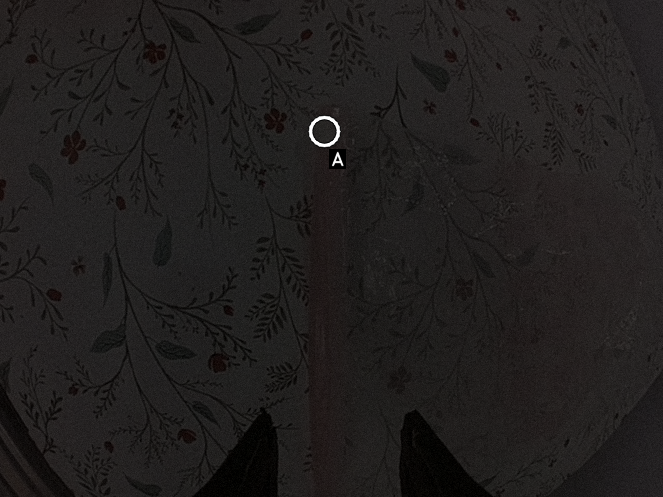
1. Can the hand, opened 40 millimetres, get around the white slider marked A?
Yes
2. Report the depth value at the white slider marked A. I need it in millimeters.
185
